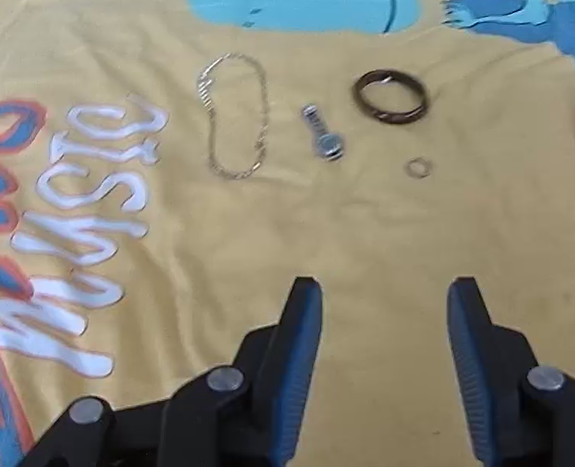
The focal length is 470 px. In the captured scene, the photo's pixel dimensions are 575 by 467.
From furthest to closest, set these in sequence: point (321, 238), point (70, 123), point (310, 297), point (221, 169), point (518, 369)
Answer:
1. point (70, 123)
2. point (221, 169)
3. point (321, 238)
4. point (310, 297)
5. point (518, 369)

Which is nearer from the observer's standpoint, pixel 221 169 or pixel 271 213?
pixel 271 213

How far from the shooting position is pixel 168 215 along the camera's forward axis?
368mm

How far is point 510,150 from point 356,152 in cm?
14.5

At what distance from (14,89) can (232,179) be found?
0.32m

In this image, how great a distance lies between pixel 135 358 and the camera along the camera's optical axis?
0.29 m

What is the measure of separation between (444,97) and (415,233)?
0.17m

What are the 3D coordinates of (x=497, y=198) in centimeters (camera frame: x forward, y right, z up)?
(36.7, 17.6, 2.7)

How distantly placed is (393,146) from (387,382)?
0.22 metres

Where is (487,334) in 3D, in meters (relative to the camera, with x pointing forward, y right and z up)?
(0.091, 0.040, -0.022)

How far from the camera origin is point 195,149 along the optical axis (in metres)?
0.41

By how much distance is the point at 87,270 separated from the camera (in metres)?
0.34

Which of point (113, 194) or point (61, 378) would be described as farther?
point (113, 194)

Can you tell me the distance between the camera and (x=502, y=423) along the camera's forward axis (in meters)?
0.07

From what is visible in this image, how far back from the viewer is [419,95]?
446mm

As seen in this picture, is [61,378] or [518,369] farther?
[61,378]

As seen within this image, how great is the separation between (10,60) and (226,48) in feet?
1.00

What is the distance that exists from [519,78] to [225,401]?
0.50 meters

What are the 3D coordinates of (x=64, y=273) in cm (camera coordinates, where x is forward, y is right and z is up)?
(33.1, -17.2, -3.5)

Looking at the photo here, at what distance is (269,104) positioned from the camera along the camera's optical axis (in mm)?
447

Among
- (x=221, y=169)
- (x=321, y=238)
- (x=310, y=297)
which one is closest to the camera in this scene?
(x=310, y=297)

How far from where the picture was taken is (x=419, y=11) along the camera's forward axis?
54.3 cm

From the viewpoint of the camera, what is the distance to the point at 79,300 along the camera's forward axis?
31.8 cm
